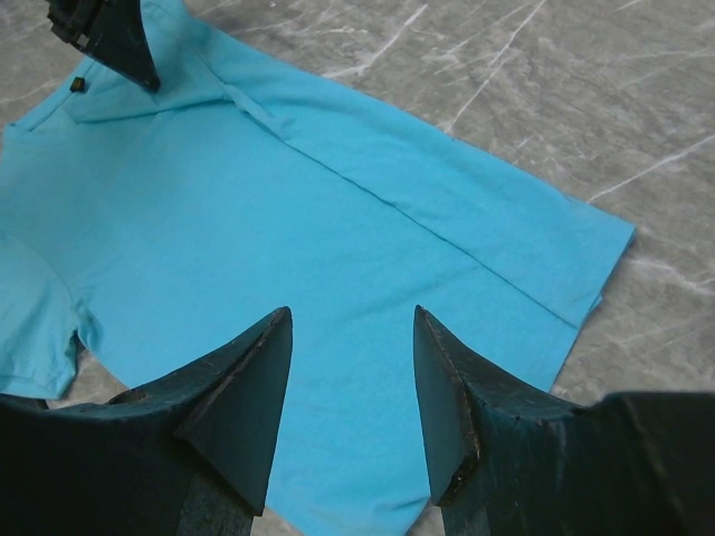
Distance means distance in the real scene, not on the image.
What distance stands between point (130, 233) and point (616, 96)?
473 mm

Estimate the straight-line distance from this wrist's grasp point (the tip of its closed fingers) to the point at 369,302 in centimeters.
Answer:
22.1

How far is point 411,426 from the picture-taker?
335mm

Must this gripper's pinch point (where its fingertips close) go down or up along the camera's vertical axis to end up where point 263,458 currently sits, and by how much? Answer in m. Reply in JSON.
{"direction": "down", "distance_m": 0.030}

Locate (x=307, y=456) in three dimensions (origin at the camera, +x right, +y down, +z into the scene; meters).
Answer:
(-0.046, 0.151, 0.346)

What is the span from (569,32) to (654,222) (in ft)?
0.642

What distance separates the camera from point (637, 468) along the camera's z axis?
0.031 meters

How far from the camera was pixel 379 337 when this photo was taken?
0.360 m

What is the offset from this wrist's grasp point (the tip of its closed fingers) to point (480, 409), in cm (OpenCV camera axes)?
(2.3, 0.4, -8.0)

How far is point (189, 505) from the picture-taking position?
70 mm

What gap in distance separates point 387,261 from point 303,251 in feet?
0.253

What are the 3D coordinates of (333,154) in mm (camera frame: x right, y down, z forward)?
(-31, -104, 414)

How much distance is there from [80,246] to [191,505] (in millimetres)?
464

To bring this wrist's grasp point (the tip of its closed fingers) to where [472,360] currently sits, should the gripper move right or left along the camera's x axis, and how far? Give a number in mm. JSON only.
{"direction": "right", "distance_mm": 29}

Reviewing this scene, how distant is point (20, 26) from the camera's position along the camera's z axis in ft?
1.865

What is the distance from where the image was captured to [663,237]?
33.9 cm

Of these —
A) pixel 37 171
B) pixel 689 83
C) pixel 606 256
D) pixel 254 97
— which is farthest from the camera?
pixel 37 171

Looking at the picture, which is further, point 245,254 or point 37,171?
point 37,171

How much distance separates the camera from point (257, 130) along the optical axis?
1.449 ft

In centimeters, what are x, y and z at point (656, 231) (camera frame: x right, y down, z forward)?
(22.7, -2.7, 34.1)

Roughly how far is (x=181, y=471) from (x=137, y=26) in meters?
0.488

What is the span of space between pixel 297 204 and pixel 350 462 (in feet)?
0.742

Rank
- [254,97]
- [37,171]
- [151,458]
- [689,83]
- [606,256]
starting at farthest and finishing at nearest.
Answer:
1. [37,171]
2. [254,97]
3. [689,83]
4. [606,256]
5. [151,458]

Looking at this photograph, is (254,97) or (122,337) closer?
(122,337)

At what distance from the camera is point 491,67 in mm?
410

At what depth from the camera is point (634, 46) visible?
0.387m

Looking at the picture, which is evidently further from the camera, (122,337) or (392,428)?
(122,337)
